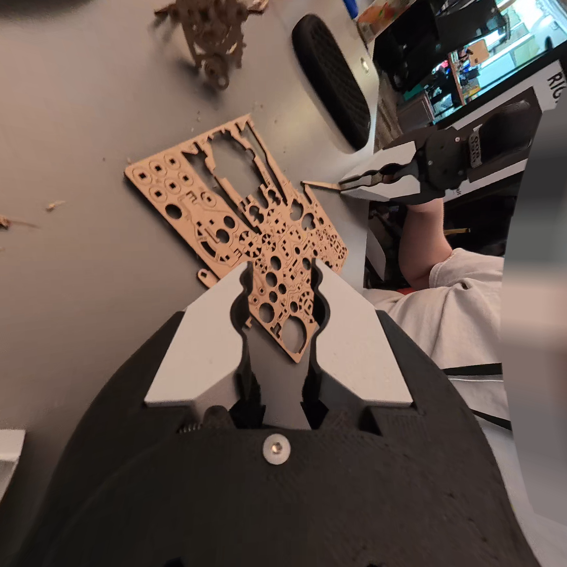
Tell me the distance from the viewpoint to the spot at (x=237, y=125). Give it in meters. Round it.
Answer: about 0.20 m
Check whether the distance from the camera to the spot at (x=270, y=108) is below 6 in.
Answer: no
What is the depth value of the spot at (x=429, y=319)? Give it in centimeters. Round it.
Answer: about 37 cm
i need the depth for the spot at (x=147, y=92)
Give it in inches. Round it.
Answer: about 6 in
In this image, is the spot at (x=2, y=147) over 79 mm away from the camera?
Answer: yes
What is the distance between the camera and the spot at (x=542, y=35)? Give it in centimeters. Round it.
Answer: about 380 cm
